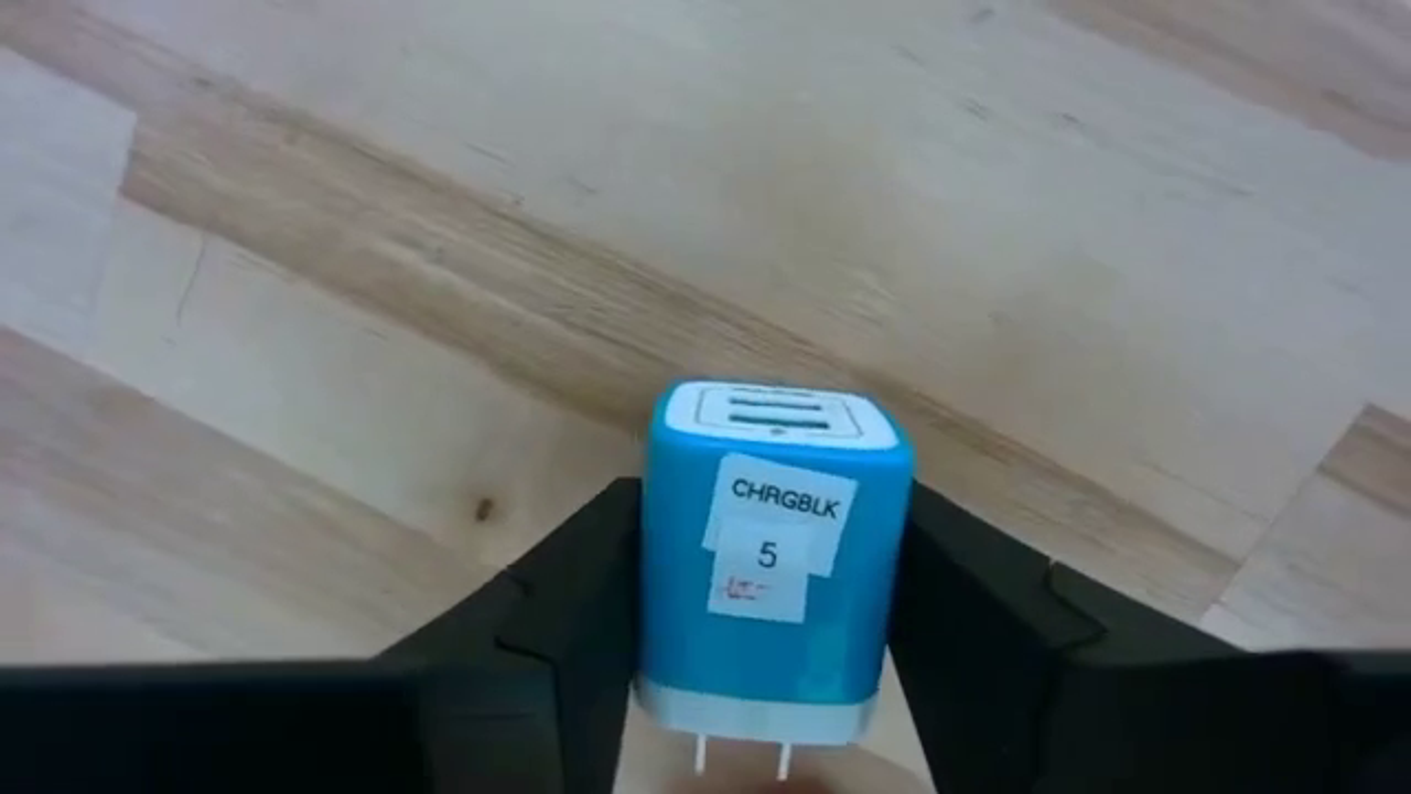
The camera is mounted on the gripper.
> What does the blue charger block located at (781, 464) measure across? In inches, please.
1.2
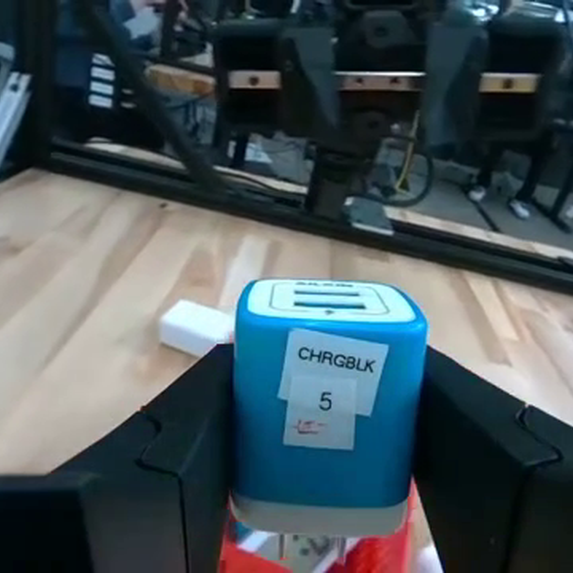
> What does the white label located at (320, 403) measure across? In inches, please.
0.4
